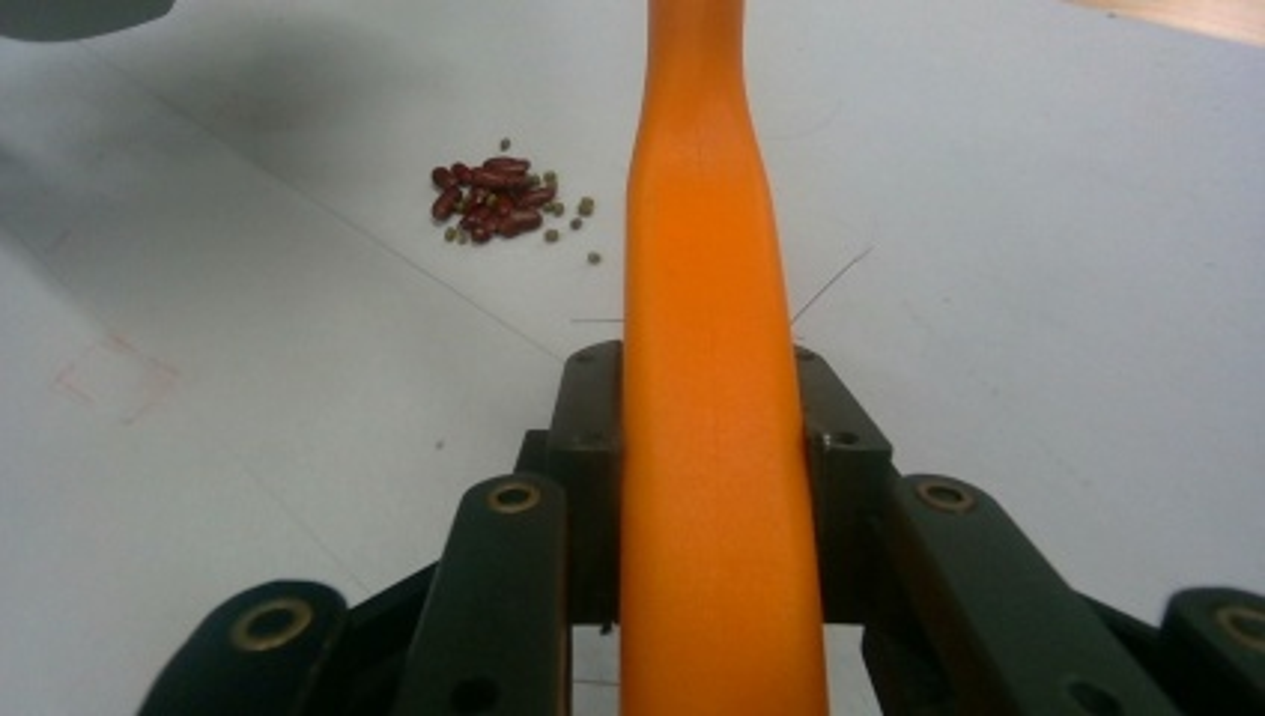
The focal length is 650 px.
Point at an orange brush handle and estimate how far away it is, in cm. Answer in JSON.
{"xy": [717, 580], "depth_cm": 7.2}
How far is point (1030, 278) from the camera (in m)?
0.225
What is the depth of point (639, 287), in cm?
9.4
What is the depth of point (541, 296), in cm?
24.0
